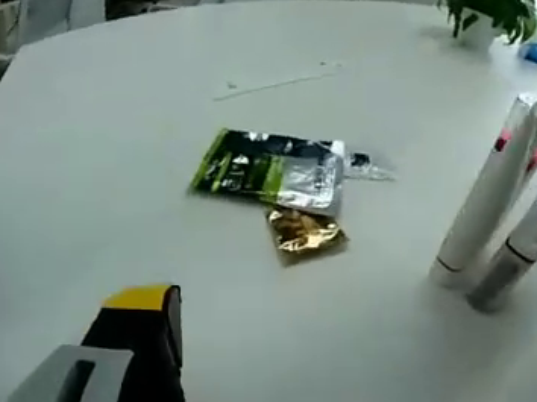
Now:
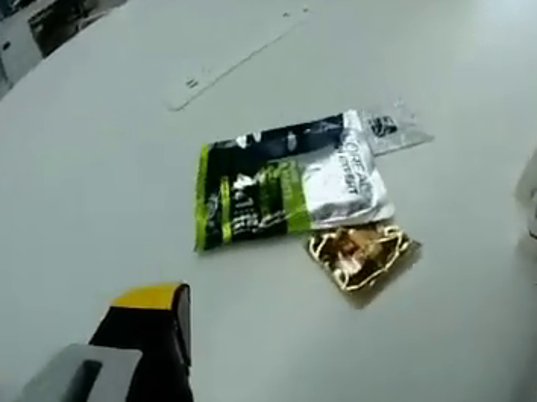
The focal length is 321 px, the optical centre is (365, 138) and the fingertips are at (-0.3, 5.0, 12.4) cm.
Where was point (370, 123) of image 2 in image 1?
[351, 155]
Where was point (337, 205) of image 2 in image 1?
[301, 196]
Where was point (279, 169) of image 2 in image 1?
[271, 160]
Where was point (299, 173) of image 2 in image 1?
[284, 168]
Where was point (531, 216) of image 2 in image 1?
[442, 242]
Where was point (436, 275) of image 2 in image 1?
[353, 266]
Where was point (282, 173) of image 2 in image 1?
[272, 164]
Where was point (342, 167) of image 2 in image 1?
[316, 175]
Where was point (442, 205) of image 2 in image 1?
[380, 224]
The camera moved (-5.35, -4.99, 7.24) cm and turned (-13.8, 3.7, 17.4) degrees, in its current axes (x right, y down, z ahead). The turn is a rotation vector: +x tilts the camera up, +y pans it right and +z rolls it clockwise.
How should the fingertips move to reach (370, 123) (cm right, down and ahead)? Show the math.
Same point in image 1: (351, 155)
Lens distortion: small
Without the rotation = (351, 155) rotated by (13.8, -3.7, -17.4) degrees = (324, 85)
Shift in x = 324 - 370 = -46 px
Pixels from centre = 324 - 365 = -41 px
Depth = (focal length × move right - pixels from centre × move ahead) / shift = (321 × (-5.35) - (-41) × 7.24) / (-46) = (-1717.35 - (-296.84)) / (-46) = -1420.51 / (-46) = 30.9 cm
Right of the camera = (x - centre x) × depth / focal length = (370 - 365) × 30.9 / 321 = 0.5 cm
Down from the camera = (y - centre y) × depth / focal length = (123 - 138) × 30.9 / 321 = -1.4 cm
Offset = (right, down, depth) - fingertips = (0.5, -1.4, 30.9) - (-0.3, 5.0, 12.4) = (0.8, -6.4, 18.5) cm
Between the fingers? no
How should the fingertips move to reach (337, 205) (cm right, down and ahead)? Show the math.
Same point in image 1: (301, 196)
Lens distortion: small
Without the rotation = (301, 196) rotated by (13.8, -3.7, -17.4) degrees = (290, 139)
Shift in y = 139 - 205 = -66 px
Pixels from centre = 139 - 138 = 1 px
Depth = (focal length × move down - pixels from centre × move ahead) / shift = (321 × (-4.99) - 1 × 7.24) / (-66) = (-1601.79 - 7.24) / (-66) = -1609.03 / (-66) = 24.4 cm
Right of the camera = (x - centre x) × depth / focal length = (337 - 365) × 24.4 / 321 = -2.1 cm
Down from the camera = (y - centre y) × depth / focal length = (205 - 138) × 24.4 / 321 = 5.1 cm
Offset = (right, down, depth) - fingertips = (-2.1, 5.1, 24.4) - (-0.3, 5.0, 12.4) = (-1.8, 0.1, 12.0) cm
Between the fingers? no
